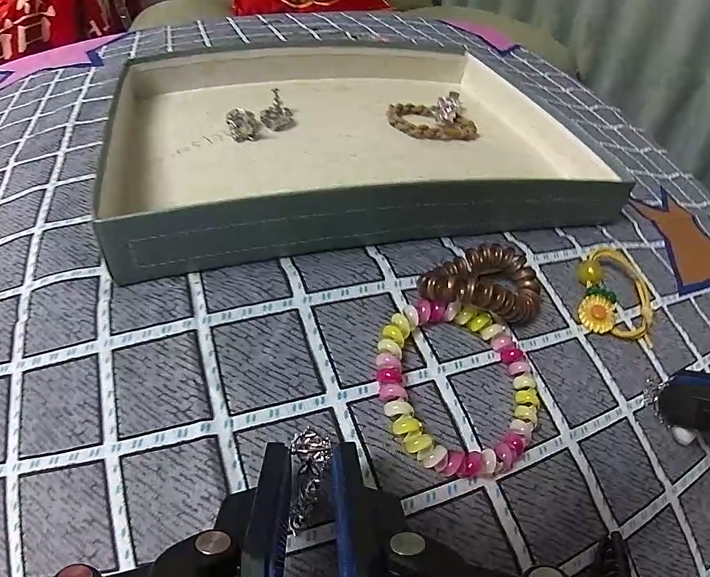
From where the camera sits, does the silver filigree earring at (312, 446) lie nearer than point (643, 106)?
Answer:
yes
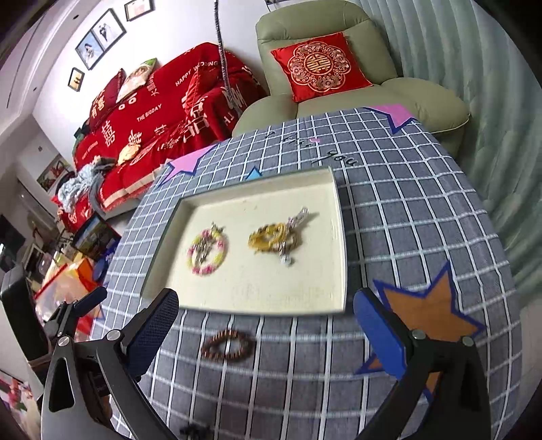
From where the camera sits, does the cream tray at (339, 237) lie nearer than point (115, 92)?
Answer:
yes
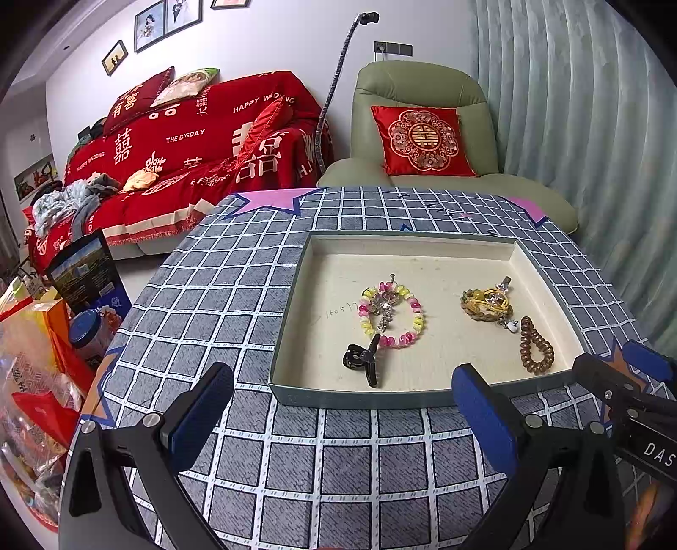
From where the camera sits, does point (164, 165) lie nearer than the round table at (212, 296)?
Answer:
no
